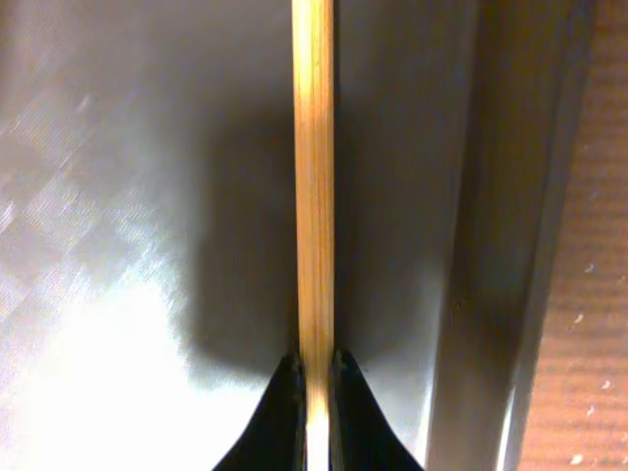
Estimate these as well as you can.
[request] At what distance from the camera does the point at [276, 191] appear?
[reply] Somewhere near 3.6 in.
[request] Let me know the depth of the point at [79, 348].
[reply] It's 3.8 in away.
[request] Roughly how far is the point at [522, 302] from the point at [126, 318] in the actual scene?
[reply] 3.6 in or so.
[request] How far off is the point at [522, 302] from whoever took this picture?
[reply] Roughly 3.8 in.
